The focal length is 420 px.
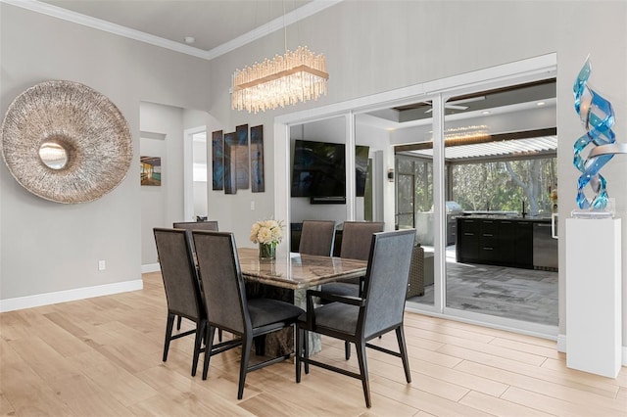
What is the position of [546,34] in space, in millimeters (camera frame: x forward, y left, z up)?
(3242, -1799, 1344)

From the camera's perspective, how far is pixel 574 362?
2791 millimetres

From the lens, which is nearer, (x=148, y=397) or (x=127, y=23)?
(x=148, y=397)

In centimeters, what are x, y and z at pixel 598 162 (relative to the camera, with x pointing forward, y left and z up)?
(277, -188, 31)

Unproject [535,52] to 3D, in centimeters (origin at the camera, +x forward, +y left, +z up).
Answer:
(329, -174, 123)

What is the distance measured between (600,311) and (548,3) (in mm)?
2310

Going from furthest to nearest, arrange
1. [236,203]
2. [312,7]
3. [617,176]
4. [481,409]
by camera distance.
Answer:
[236,203]
[312,7]
[617,176]
[481,409]

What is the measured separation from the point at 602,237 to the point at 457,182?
1461 mm

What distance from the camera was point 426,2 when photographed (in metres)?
3.90

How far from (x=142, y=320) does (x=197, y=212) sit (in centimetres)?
442

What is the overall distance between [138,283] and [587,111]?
5.24 meters

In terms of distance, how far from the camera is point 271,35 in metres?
5.42

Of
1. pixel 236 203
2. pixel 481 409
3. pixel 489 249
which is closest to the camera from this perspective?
pixel 481 409

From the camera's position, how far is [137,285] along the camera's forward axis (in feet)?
18.2

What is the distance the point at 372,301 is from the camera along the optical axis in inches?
90.1

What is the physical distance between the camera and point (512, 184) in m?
3.73

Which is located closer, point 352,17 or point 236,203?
point 352,17

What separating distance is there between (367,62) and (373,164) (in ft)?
3.59

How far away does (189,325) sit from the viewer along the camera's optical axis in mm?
3941

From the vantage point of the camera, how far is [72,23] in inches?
197

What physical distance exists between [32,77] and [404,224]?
4424 millimetres

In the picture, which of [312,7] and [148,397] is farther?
[312,7]

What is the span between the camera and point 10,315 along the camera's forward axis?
4.30 metres
